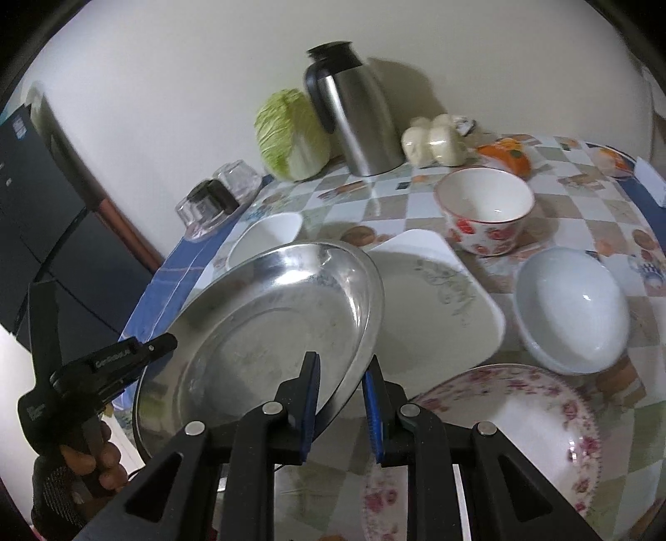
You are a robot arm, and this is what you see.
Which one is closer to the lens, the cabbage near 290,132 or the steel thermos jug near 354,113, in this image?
steel thermos jug
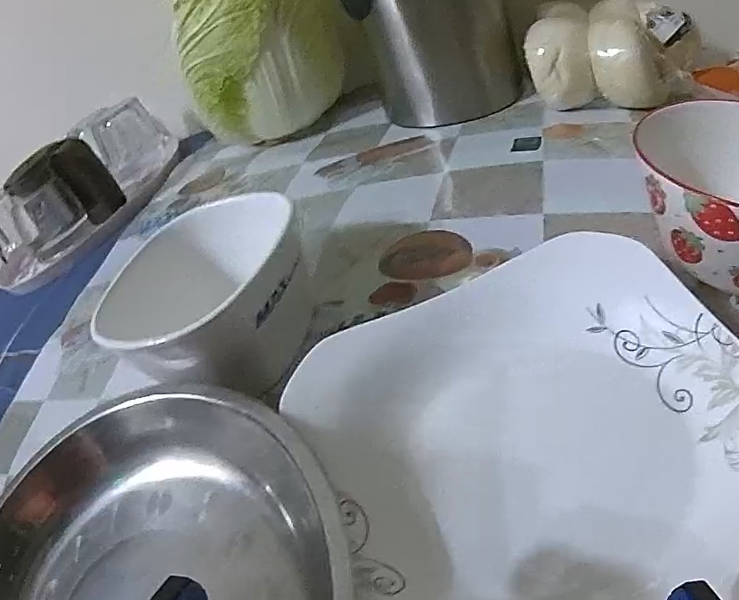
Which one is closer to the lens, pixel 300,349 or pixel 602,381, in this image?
pixel 602,381
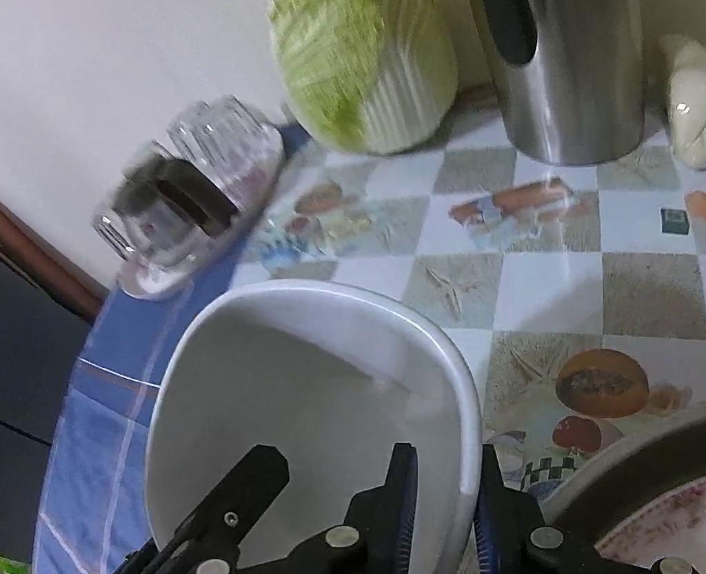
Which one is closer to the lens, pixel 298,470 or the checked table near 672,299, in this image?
pixel 298,470
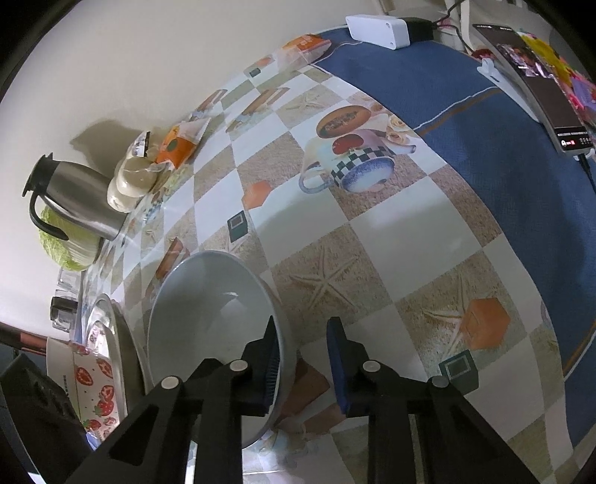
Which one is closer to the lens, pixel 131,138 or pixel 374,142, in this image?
pixel 374,142
